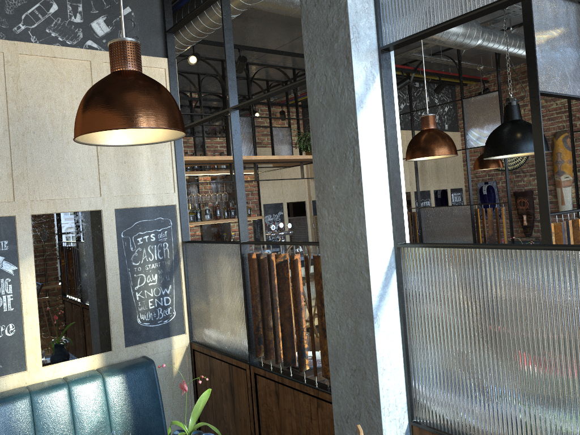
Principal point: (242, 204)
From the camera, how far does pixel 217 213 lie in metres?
7.13

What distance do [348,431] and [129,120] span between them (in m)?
1.28

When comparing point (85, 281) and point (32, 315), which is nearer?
point (32, 315)

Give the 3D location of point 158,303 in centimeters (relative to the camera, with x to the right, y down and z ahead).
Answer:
(-48, 57, 288)

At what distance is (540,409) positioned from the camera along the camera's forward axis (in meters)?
1.33

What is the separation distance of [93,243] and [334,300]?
4.81 ft

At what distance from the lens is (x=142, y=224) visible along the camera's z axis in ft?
9.34

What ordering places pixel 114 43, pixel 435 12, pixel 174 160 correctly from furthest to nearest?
1. pixel 174 160
2. pixel 114 43
3. pixel 435 12

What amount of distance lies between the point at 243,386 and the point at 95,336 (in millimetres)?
833

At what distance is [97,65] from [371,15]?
1.63 m

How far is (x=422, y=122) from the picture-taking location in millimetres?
3684

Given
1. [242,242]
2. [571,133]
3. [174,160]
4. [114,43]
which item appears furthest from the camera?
[571,133]

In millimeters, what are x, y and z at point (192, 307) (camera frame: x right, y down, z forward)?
(-291, 607, 2936)

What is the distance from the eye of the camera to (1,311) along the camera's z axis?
2.42m

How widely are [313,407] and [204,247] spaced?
1051mm

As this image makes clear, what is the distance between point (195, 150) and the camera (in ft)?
23.2

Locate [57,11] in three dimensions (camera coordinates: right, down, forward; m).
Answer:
(-0.99, -1.03, 2.66)

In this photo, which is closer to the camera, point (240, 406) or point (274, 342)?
point (274, 342)

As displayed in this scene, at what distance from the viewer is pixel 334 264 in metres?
1.74

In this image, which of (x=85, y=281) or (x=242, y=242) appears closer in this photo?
(x=242, y=242)

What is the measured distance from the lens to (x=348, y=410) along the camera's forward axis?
1.73 m

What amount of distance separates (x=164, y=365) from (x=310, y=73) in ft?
3.92

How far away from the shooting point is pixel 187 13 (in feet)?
11.7
